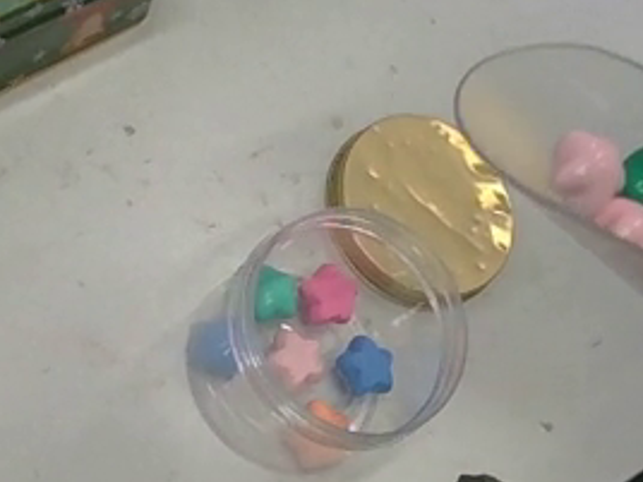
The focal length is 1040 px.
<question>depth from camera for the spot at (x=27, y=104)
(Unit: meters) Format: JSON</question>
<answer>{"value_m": 0.397}</answer>
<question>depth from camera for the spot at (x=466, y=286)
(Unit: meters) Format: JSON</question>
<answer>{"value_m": 0.443}</answer>
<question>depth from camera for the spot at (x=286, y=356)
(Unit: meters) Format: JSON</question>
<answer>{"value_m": 0.387}</answer>
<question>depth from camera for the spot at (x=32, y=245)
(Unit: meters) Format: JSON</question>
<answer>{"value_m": 0.376}</answer>
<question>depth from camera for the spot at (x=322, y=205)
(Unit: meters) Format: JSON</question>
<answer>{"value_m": 0.439}</answer>
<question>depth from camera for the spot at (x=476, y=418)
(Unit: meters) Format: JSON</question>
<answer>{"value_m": 0.432}</answer>
